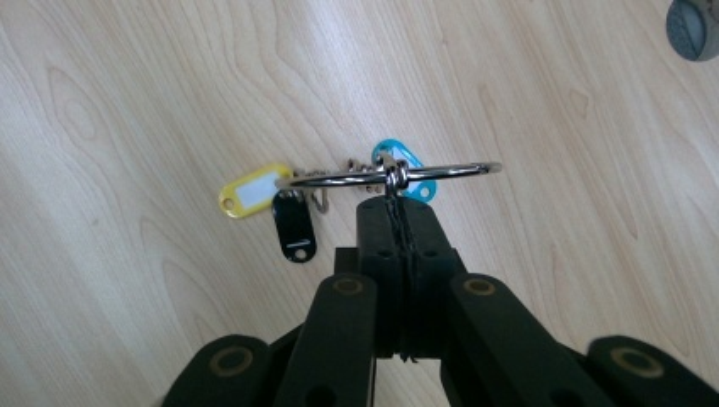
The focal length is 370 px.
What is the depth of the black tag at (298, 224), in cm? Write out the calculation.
Real size ≈ 2.1 cm
Edge pixels: (276, 230), (311, 222)
Size in the image = sqrt((311 - 276)^2 + (230 - 222)^2) = 36 px
Distance = focal length * real size / size in the image = 370 * 2.1 / 36 = 21.6 cm
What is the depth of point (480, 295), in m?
0.068
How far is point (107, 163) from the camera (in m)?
0.211
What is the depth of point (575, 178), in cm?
24.5
